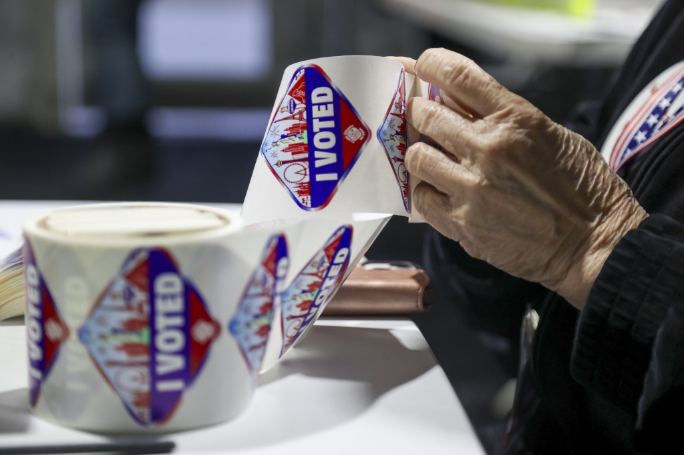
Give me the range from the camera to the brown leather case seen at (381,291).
711 mm
